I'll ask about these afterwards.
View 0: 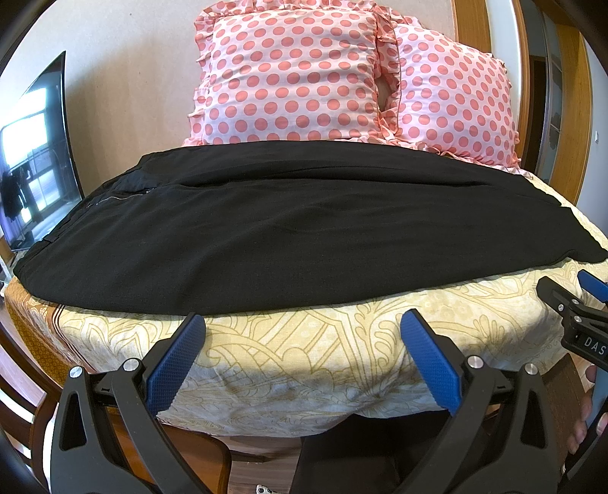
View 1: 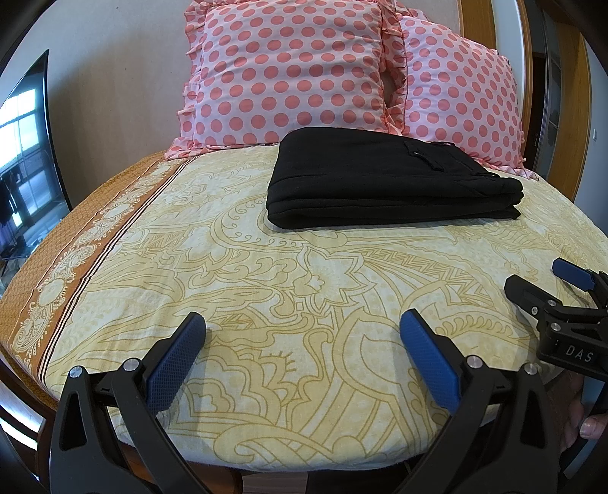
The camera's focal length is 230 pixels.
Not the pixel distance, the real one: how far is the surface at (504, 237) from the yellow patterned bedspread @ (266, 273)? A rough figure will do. 0.24 metres
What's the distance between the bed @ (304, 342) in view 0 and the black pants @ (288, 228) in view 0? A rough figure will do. 0.10 metres
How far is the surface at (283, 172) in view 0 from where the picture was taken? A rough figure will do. 0.28 metres
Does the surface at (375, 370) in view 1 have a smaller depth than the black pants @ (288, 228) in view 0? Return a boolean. true
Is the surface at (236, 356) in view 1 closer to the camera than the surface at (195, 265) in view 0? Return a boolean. true
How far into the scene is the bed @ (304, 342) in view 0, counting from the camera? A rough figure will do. 0.11 metres
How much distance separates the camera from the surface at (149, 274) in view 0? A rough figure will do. 0.14 metres
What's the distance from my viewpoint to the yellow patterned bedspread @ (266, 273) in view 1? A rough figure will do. 0.15 metres
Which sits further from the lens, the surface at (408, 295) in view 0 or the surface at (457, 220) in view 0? the surface at (457, 220) in view 0
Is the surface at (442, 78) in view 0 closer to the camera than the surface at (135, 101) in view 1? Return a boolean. true
